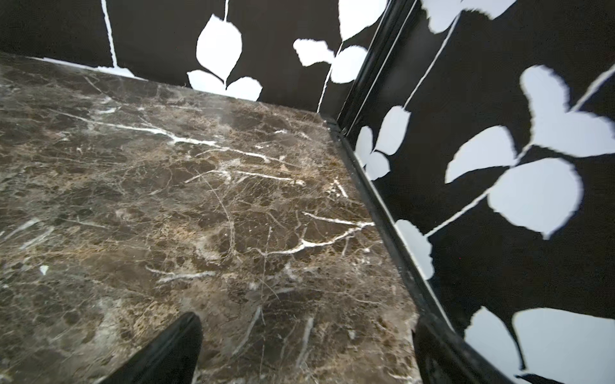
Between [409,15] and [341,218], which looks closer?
[341,218]

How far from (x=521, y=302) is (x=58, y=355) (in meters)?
0.43

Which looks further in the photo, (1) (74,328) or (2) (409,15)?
(2) (409,15)

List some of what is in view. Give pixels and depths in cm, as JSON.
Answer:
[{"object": "leafy wall", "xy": [482, 84], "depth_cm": 29.0}]

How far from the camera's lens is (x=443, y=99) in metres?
0.34

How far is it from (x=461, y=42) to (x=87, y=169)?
20.07 inches

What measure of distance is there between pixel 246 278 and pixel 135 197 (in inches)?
5.87

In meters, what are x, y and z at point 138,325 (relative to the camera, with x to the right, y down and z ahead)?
(-0.132, 0.097, 0.171)

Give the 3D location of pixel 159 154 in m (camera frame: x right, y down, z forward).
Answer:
(-0.190, -0.051, 0.284)

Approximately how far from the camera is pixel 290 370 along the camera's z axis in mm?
184

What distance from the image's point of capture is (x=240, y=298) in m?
0.21

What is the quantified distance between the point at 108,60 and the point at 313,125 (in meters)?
0.36

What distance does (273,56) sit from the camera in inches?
15.74

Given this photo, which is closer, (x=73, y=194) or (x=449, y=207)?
(x=73, y=194)

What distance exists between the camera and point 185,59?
36.9 centimetres

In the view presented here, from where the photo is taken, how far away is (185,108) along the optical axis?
0.36 meters

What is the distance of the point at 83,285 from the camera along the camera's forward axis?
0.18 meters

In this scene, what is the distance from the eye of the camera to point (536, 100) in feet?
0.79
